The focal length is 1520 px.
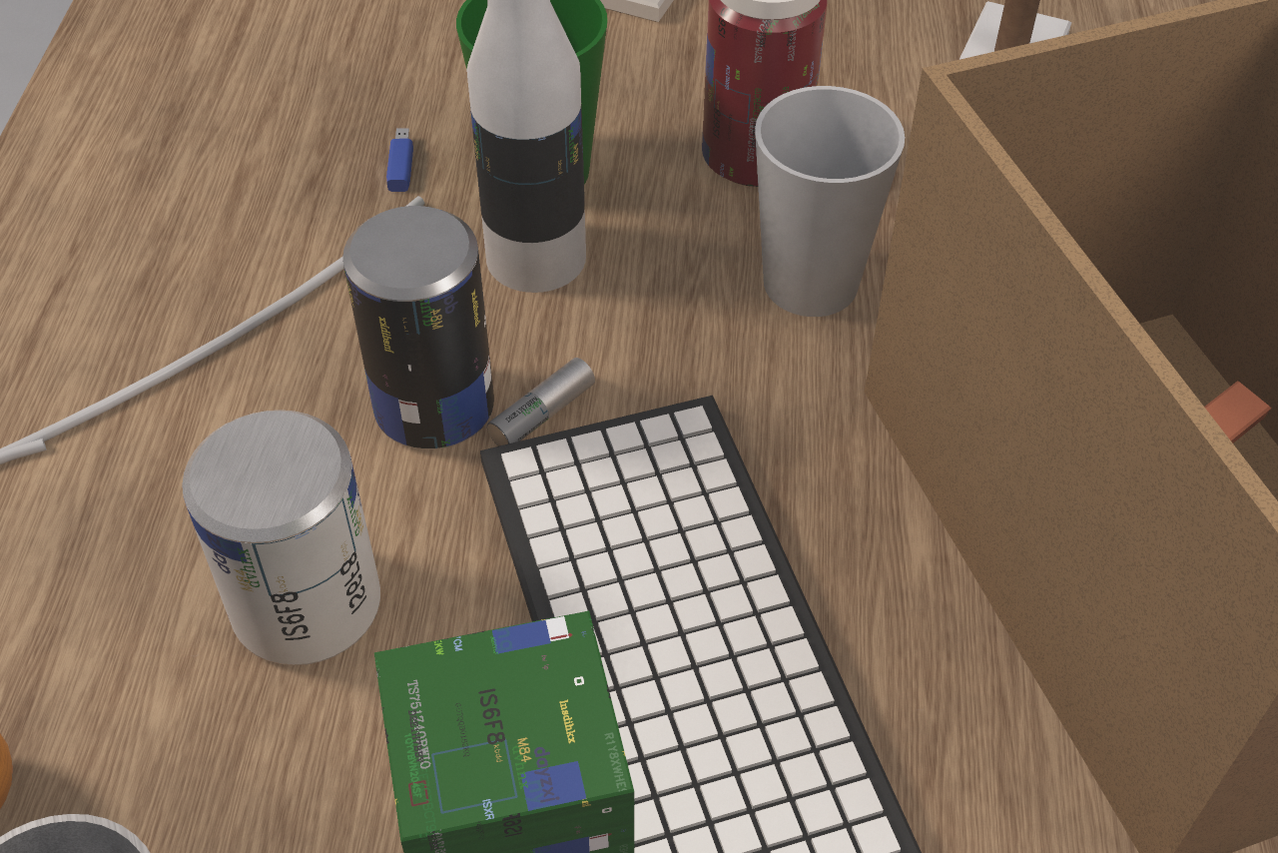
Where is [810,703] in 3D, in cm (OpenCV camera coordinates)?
(7.9, 12.8, 70.3)

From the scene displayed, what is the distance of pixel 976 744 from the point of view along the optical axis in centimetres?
70.9

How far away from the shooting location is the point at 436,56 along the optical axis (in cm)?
103.7

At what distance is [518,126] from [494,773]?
423mm

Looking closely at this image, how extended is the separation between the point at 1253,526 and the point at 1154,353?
77 mm

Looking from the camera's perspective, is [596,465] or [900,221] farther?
[596,465]

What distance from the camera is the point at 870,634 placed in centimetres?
74.6

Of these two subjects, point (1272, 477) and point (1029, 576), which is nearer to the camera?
point (1029, 576)

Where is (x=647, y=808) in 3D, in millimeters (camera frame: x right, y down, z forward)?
(4, 168, 669)

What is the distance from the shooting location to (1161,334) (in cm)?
87.1

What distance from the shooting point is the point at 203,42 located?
3.433 ft

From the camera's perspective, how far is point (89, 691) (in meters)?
0.725

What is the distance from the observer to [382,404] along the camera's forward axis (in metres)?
0.797

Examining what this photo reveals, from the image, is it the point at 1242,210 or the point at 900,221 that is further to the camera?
the point at 1242,210

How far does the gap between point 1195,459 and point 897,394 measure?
0.260 meters

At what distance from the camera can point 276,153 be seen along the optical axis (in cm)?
97.3

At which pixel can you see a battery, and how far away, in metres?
[541, 403], 0.818 metres

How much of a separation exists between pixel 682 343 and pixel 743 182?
135mm

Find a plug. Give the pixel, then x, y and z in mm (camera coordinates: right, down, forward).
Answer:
[399,161], at (-149, -166, 952)
